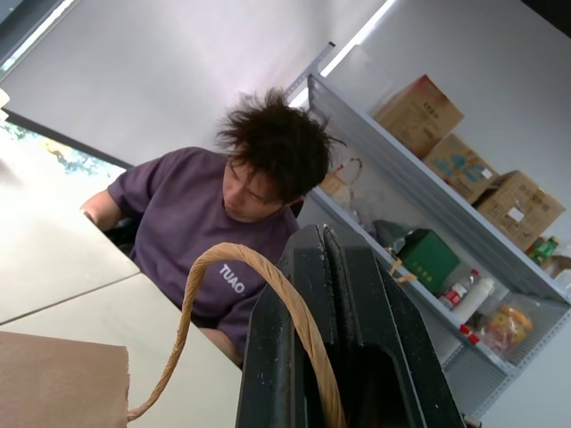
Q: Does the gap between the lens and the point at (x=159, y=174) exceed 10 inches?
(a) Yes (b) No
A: (a) Yes
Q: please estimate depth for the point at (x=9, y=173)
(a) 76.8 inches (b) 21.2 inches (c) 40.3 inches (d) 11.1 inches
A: (b) 21.2 inches
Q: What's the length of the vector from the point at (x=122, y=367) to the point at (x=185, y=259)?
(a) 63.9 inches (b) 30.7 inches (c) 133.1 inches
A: (b) 30.7 inches
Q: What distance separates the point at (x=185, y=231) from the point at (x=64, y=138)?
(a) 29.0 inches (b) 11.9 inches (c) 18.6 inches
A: (c) 18.6 inches
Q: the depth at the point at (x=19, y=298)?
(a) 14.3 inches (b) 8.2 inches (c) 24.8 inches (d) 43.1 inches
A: (a) 14.3 inches
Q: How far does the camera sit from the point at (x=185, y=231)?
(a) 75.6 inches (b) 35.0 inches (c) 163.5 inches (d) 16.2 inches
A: (b) 35.0 inches
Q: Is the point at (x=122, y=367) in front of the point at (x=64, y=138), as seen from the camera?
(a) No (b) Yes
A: (b) Yes
